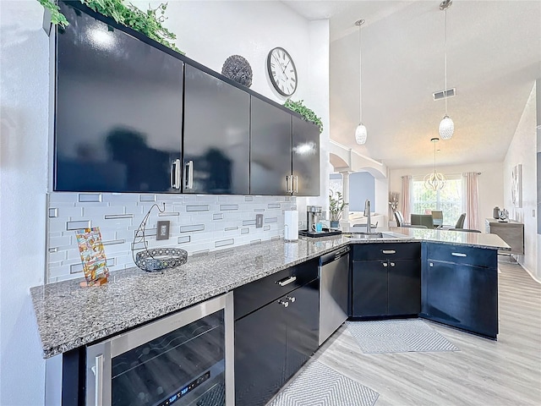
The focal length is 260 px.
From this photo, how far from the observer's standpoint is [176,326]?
104 cm

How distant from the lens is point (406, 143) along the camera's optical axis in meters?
7.38

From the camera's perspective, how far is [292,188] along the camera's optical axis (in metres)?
2.36

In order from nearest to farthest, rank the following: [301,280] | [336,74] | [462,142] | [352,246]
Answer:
[301,280]
[352,246]
[336,74]
[462,142]

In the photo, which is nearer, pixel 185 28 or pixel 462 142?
pixel 185 28

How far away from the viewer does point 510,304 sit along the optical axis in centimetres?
326

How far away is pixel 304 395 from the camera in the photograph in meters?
1.77

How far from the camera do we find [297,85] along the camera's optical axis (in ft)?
10.3

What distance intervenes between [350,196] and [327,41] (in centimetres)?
854

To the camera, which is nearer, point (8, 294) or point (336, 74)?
point (8, 294)

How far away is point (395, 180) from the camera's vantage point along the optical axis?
10.1 m

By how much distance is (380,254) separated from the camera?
2.72 metres

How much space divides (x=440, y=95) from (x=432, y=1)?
2315mm

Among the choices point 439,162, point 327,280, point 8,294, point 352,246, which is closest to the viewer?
point 8,294

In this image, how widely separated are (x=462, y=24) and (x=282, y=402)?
4.96m

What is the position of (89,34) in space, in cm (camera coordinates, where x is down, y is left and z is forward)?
(-69, 75, 108)

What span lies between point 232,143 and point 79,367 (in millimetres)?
1338

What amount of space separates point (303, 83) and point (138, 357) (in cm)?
319

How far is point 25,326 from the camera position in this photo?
1161 mm

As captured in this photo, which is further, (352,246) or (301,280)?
(352,246)

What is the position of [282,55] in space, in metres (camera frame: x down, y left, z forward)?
(-1.63, -0.14, 2.91)

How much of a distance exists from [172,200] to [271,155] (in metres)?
0.84

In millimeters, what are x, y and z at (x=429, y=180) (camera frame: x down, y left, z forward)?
(-648, -4612, 7629)
